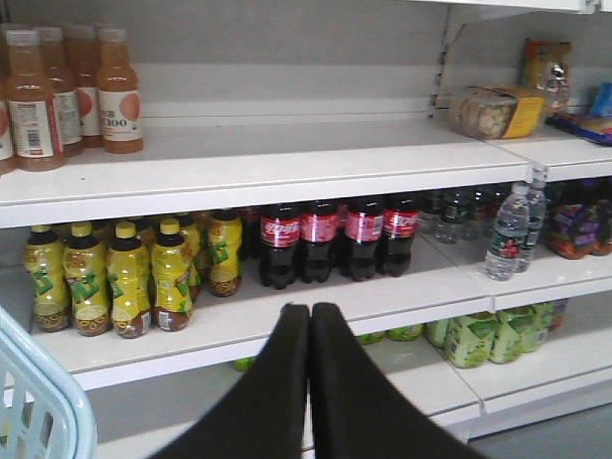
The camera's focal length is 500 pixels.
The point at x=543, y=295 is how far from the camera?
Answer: 111.5 centimeters.
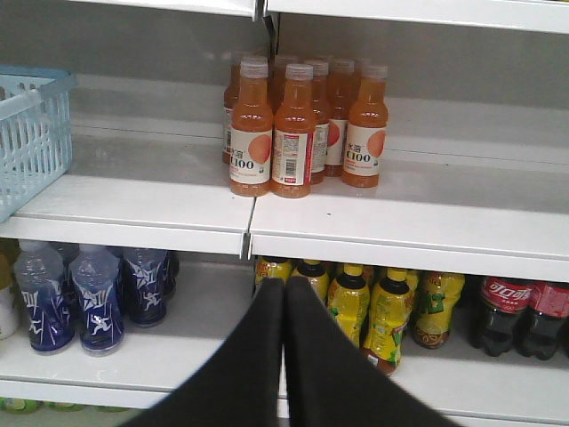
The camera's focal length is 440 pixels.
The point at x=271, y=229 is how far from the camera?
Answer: 59.1 centimeters.
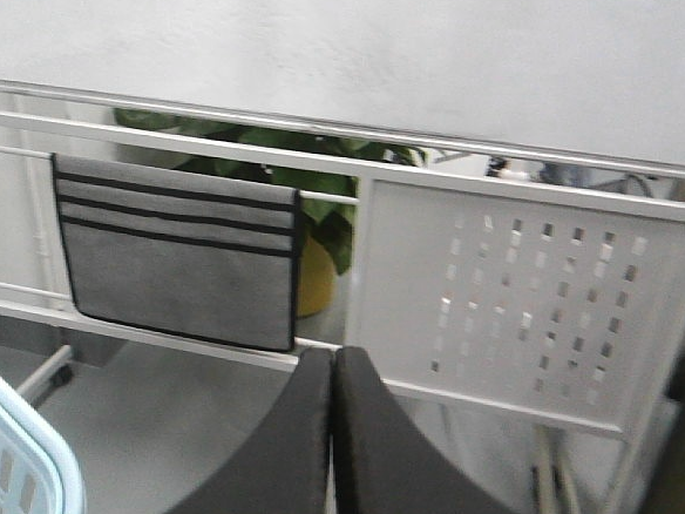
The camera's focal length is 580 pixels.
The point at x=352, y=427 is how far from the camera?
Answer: 8.7 centimeters.
